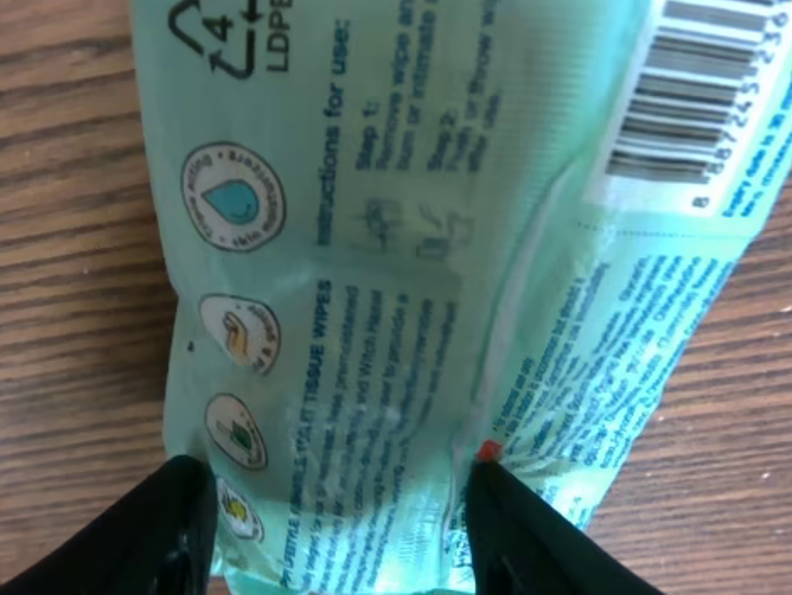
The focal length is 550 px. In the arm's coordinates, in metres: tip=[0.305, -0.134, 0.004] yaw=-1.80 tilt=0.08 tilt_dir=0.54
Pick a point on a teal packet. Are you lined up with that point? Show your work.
Teal packet: pixel (472, 166)
Where the gripper would land: (331, 486)
Offset right in the image ~ 0.016 m
Offset up in the image ~ 0.057 m
Image right, in the arm's axes = (cos(yaw), sin(yaw)) = (cos(-1.80), sin(-1.80)) = (-0.227, -0.974)
Image up, in the arm's axes = (-sin(yaw), cos(yaw)) = (0.974, -0.227)
Move = offset right * image right + offset up * image up = 0.016 * (-0.227, -0.974) + 0.057 * (0.974, -0.227) = (0.052, -0.029) m
New position = tip + move = (0.305, -0.134) + (0.052, -0.029) = (0.357, -0.163) m
Length of the move = sqrt(0.052**2 + (-0.029)**2) = 0.060 m
Lined up (within 0.02 m)? 0.060 >= 0.02, so no
